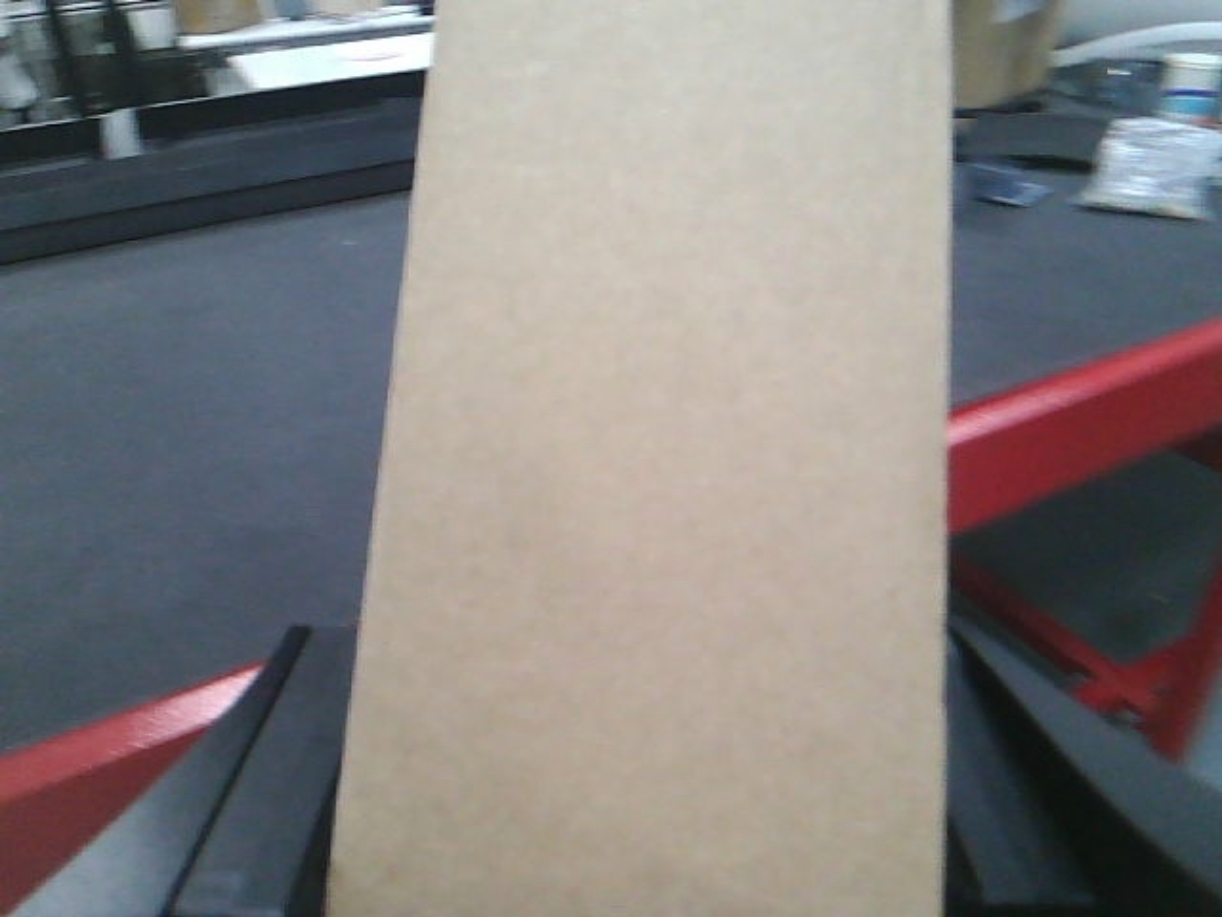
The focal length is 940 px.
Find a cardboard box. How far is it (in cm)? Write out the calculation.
Position in the image: (659, 459)
Edges: (383, 455), (946, 461)
Apparent size = √((946 - 383)² + (461 - 455)²) = 563 px
Actual size ≈ 4.7 cm
Distance from the camera = focal length · actual size / apparent size = 940 · 4.7 / 563 = 7.8 cm
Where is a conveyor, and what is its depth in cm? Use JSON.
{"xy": [191, 381], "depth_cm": 80.0}
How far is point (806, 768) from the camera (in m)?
0.07
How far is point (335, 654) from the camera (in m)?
0.10
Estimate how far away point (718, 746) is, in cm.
7.4
